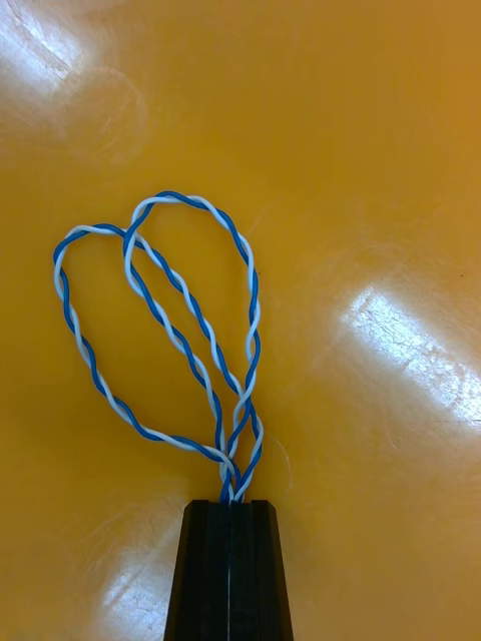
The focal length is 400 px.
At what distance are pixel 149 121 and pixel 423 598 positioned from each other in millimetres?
146

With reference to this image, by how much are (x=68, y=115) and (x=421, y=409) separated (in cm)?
10.9

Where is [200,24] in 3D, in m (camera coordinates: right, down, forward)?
(-0.007, -0.062, 0.082)

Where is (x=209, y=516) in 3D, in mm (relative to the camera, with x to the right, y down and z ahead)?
(-5, 47, 94)

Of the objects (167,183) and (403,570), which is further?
(403,570)

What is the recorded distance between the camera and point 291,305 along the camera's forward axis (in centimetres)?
9.4

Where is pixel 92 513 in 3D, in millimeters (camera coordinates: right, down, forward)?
(-36, 50, 101)

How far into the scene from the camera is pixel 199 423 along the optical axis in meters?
0.098

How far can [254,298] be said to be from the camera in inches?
3.67

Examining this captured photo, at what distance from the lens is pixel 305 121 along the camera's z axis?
87 millimetres

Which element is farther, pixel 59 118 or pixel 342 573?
pixel 342 573

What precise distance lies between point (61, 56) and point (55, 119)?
0.041 feet

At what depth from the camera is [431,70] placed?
87 mm

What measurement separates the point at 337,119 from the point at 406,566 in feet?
0.391

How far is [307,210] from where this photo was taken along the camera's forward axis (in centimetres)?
9.1

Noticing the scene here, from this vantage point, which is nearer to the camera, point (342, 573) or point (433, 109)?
point (433, 109)

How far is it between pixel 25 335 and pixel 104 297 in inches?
0.81

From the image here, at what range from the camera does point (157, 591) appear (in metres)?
0.106

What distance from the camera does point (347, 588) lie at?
110mm

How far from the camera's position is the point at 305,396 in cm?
9.9
